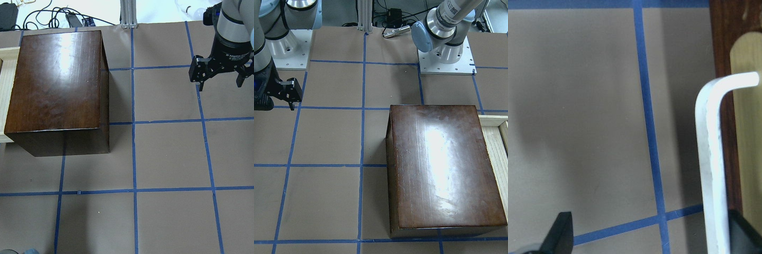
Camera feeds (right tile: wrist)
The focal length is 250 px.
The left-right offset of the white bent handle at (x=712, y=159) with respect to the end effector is 3.2 centimetres right.
